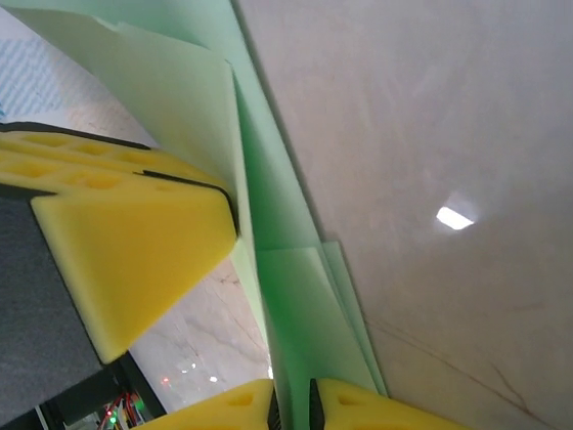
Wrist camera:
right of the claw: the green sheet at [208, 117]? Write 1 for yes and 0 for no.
0
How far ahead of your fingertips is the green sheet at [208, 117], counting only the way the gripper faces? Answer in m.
0.026
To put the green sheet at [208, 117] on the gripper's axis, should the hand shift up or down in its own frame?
up
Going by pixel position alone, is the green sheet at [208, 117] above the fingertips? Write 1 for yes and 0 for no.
1
